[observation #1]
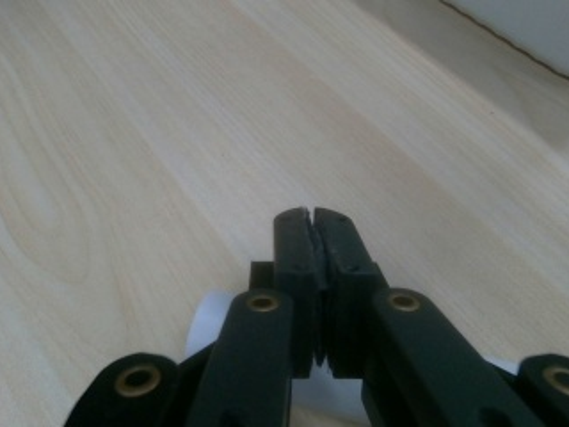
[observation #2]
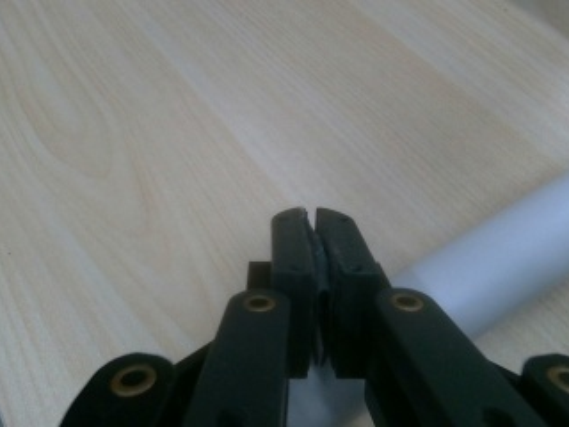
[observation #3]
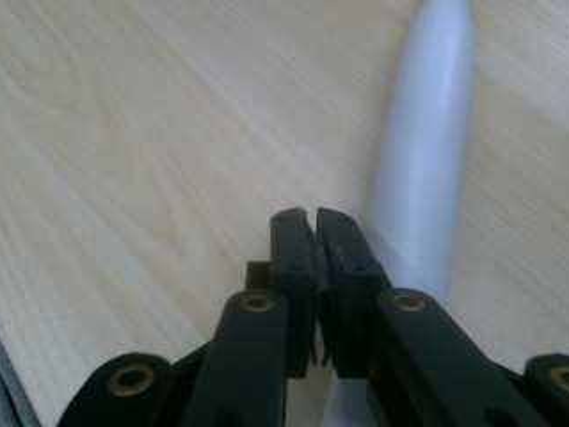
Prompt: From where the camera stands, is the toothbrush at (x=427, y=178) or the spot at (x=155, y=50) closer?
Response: The toothbrush at (x=427, y=178)

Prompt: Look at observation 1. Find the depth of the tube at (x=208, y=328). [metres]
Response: Roughly 0.108 m

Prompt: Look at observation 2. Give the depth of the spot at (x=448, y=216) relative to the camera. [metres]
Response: Roughly 0.129 m

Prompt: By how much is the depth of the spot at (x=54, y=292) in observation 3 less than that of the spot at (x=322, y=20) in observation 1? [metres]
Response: 0.070 m

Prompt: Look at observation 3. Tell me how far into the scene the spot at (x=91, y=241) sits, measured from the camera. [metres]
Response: Roughly 0.132 m

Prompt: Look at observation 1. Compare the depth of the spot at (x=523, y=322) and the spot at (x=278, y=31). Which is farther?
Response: The spot at (x=278, y=31)

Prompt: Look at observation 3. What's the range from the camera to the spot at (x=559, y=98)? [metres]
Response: Roughly 0.143 m

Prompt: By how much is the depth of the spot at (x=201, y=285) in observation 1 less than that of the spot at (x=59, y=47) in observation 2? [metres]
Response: 0.038 m

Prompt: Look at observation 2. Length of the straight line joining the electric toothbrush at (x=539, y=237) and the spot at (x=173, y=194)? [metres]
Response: Roughly 0.118 m

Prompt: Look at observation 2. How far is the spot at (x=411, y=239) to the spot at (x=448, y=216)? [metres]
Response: Roughly 0.015 m

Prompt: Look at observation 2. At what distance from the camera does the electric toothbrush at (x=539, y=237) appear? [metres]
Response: Roughly 0.115 m

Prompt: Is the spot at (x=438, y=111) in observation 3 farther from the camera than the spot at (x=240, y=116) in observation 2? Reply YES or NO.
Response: NO

